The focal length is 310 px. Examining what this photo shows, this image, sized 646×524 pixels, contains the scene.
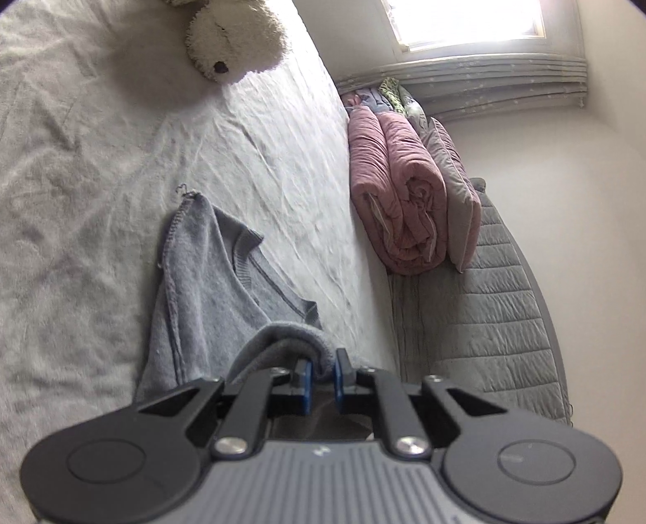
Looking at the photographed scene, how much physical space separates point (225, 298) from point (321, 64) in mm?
1323

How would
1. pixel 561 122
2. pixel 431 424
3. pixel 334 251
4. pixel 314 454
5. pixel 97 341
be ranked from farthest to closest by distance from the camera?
pixel 561 122 > pixel 334 251 > pixel 97 341 > pixel 431 424 > pixel 314 454

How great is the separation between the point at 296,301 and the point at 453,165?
0.997 metres

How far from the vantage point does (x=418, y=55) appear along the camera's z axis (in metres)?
1.963

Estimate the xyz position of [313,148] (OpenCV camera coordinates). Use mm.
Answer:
(-22, -270, 700)

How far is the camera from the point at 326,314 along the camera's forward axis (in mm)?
524

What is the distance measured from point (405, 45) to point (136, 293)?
262.4 cm

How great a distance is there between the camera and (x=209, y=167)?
297mm

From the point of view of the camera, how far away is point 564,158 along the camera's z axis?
61.26 inches

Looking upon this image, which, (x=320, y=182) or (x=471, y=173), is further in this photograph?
(x=471, y=173)

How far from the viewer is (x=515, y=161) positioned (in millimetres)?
1740

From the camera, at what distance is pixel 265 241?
38.8cm

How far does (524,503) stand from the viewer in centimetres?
3.5

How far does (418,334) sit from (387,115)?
3.144 feet

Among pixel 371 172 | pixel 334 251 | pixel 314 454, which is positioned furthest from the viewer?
pixel 371 172

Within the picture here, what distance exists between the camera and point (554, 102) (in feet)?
6.209

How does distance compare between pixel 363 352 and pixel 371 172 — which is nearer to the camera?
pixel 363 352

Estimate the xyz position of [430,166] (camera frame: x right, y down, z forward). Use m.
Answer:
(0.367, -0.333, 0.984)

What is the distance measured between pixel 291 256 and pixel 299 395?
36.2 cm

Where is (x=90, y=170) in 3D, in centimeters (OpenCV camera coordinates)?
(-15.4, -6.4, 15.6)

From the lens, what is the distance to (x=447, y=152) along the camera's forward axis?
3.897ft

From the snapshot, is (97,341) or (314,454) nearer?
(314,454)

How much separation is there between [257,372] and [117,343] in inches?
4.76
